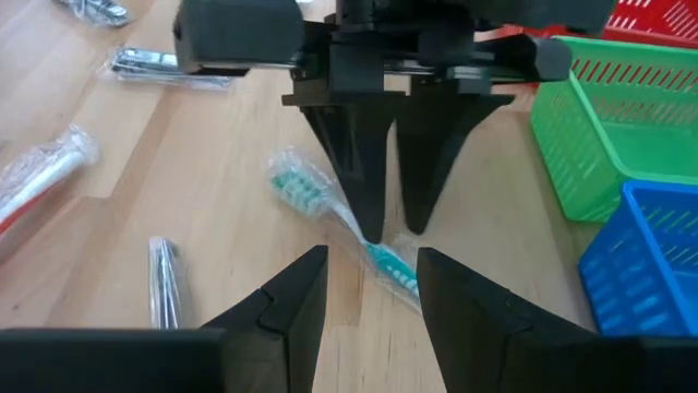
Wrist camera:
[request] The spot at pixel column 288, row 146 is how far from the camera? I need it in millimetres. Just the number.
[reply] 224
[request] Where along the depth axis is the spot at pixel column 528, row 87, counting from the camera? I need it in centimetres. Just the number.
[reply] 28.0
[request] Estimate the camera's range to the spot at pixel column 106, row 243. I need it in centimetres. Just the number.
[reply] 17.7
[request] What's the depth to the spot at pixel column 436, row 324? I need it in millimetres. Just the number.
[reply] 88
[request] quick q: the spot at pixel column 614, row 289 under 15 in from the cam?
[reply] yep
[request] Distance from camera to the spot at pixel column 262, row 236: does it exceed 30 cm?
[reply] nope
